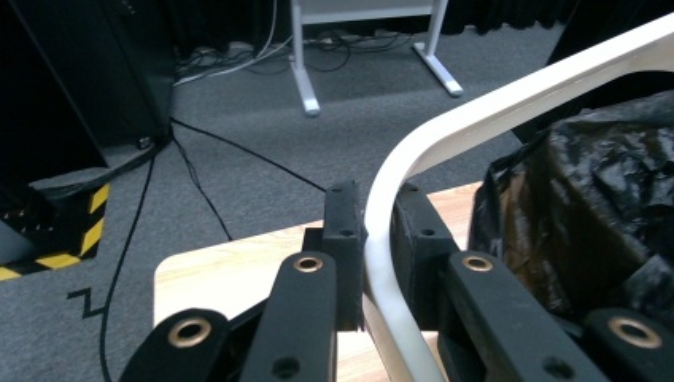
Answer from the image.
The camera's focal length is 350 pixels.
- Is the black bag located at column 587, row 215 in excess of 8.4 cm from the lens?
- Yep
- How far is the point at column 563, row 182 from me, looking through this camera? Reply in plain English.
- Along the camera's viewing axis, the point at column 563, row 182 is 17.8 cm out.
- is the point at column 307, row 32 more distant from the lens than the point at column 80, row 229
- Yep
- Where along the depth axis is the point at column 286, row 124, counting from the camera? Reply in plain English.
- Looking through the camera, the point at column 286, row 124 is about 155.5 cm away.
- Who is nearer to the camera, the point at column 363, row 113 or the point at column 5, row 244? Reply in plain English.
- Out of the point at column 363, row 113 and the point at column 5, row 244, closest to the camera is the point at column 5, row 244.
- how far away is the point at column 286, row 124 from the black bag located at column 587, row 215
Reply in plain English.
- Measured in 3D, the distance from the black bag located at column 587, row 215 to the point at column 286, row 124 is 146.4 cm.
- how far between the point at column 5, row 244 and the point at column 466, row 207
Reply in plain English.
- distance from the point at column 5, row 244 to the point at column 466, row 207 is roughly 139.5 cm
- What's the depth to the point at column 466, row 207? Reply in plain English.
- The point at column 466, row 207 appears at a camera distance of 52.8 cm.
